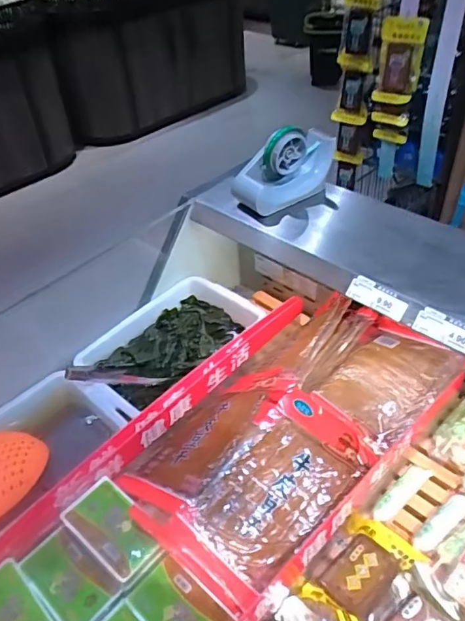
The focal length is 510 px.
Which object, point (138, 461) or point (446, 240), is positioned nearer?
point (138, 461)

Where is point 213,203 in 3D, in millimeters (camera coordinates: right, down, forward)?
(-39, -227, 1088)

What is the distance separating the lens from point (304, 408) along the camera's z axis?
0.829 meters

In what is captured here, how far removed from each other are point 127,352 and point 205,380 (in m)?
0.200

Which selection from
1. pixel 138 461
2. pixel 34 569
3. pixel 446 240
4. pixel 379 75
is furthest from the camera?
pixel 379 75

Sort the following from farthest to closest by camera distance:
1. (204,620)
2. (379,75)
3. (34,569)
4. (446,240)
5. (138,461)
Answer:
1. (379,75)
2. (446,240)
3. (138,461)
4. (34,569)
5. (204,620)

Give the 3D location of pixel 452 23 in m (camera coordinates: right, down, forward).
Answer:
(0.635, -0.826, 1.476)

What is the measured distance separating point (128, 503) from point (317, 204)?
2.179 feet

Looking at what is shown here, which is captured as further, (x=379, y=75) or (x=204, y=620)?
(x=379, y=75)

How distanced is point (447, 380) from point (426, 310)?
0.532ft

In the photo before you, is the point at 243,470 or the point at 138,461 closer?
the point at 243,470

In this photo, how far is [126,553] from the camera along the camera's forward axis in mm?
706

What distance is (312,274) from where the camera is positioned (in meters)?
0.991

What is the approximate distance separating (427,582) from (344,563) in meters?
0.114

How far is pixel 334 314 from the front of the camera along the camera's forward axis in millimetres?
980

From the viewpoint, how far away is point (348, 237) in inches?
42.32

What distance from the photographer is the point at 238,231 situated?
1031mm

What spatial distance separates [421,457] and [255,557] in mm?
357

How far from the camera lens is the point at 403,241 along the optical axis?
102.1 cm

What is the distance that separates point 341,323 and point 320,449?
0.275 metres

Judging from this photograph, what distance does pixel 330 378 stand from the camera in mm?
888

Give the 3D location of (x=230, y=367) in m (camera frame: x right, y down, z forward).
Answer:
(-0.003, 0.105, 0.943)

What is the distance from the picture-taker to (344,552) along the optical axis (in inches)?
29.33
